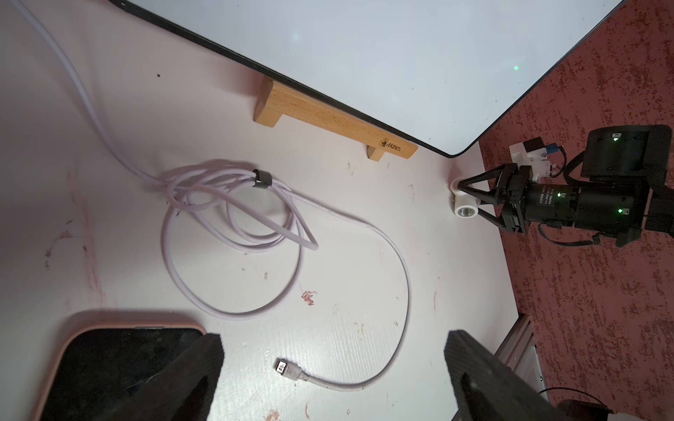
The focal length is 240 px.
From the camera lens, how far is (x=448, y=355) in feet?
0.31

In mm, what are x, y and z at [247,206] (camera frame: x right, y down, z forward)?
(-74, -2, 199)

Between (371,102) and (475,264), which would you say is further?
(475,264)

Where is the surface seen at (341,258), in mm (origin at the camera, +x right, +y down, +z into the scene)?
(7, 53, 270)

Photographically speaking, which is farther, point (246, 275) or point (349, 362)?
point (349, 362)

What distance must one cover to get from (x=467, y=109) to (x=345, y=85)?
0.583ft

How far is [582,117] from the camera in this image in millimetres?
515

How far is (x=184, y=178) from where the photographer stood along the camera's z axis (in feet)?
0.59

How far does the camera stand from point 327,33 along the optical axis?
0.585ft

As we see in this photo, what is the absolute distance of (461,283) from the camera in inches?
17.07

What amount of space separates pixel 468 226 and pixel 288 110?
44.7 centimetres

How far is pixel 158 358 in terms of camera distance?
15.0cm

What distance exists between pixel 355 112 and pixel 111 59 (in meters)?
0.20

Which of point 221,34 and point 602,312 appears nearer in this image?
point 221,34

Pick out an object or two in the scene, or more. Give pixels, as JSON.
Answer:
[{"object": "charging cable", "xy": [293, 373]}]

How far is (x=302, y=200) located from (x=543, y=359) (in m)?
0.78

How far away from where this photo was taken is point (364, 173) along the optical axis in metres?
0.32

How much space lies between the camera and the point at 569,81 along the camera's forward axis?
1.722 feet
